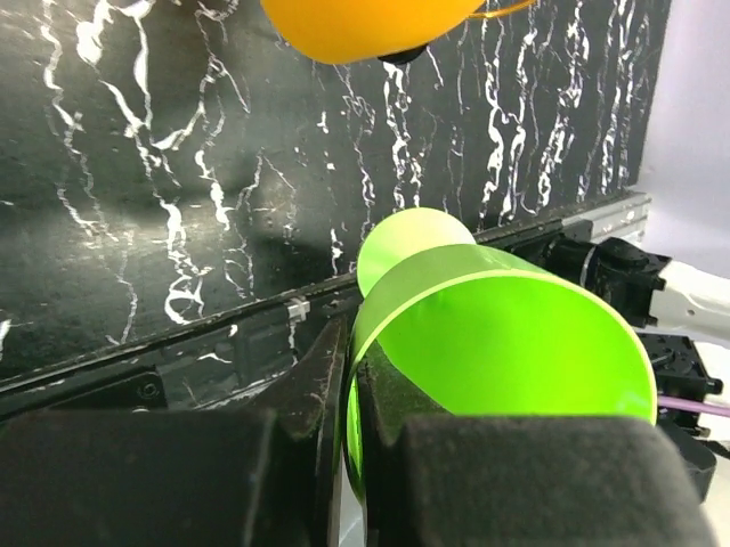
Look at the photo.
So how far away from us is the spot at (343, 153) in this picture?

366 mm or so.

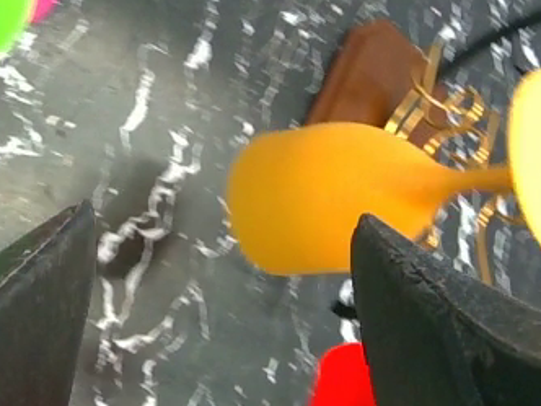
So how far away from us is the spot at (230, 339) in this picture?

475 mm or so.

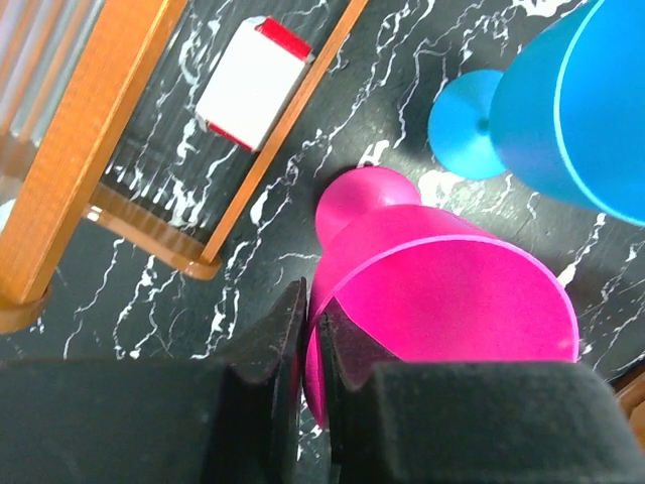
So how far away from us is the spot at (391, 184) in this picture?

268 mm or so.

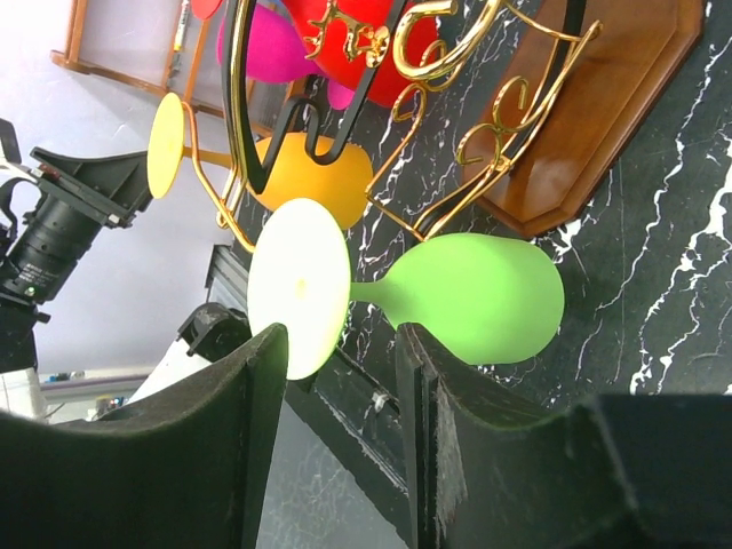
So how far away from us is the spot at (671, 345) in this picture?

313 mm or so.

